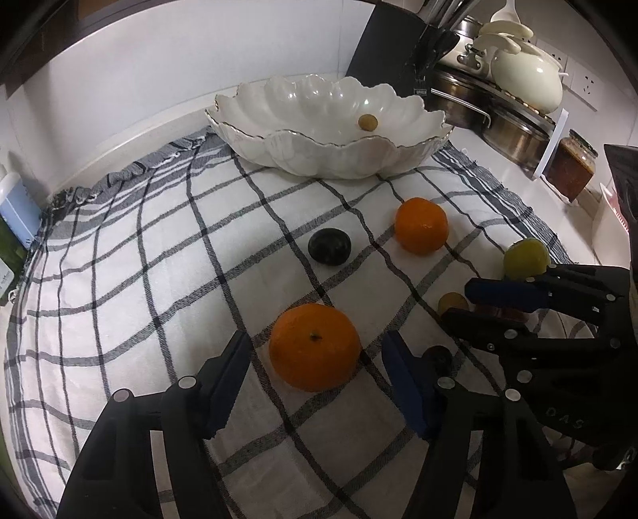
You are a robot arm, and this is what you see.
Can you tell how far the spot at (x=494, y=374) is from the camera? I need it in millimetres. No need to be exact. Answer in a sentence. -> It's about 127 millimeters away.
is the spot at (x=371, y=416) further away than 50 millimeters from cam
Write 1 for yes and 0 for no. -> 1
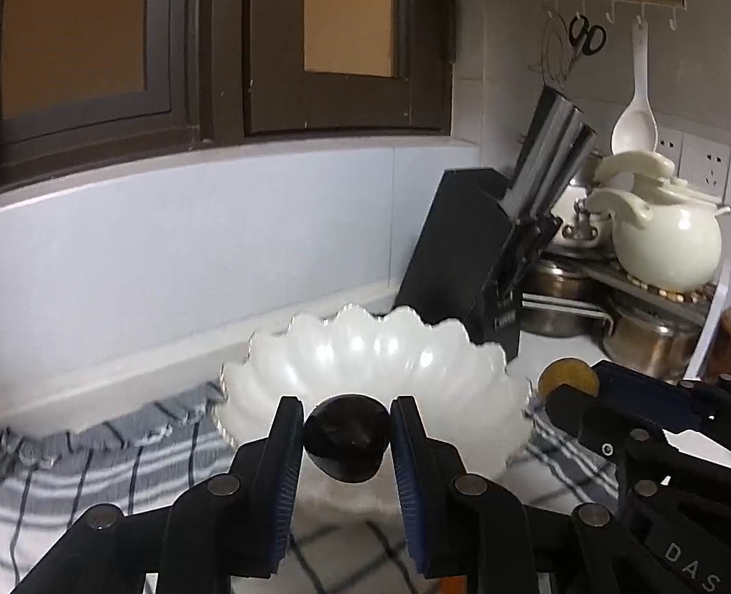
Can you tell how far the spot at (x=122, y=151) is from the camera? I need it in millimetres. No need to be exact. Answer in a sentence. -> It's about 399 millimeters away.
is the spot at (x=521, y=163) further away than 200 millimeters from cam
Write 1 for yes and 0 for no. -> 1
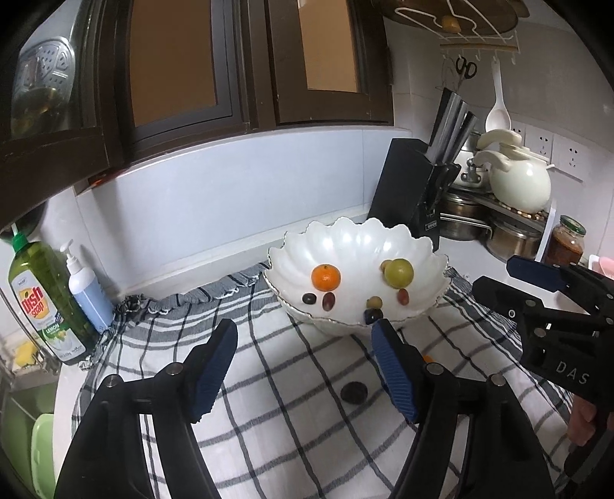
Can you tell how far the spot at (x=295, y=399) is from the camera? I need it in millimetres. No need to be exact. Answer in a sentence. -> It's about 235 millimeters away.
is the spot at (x=277, y=254) further away than 200 millimeters from cam
Write 1 for yes and 0 for no. -> 1
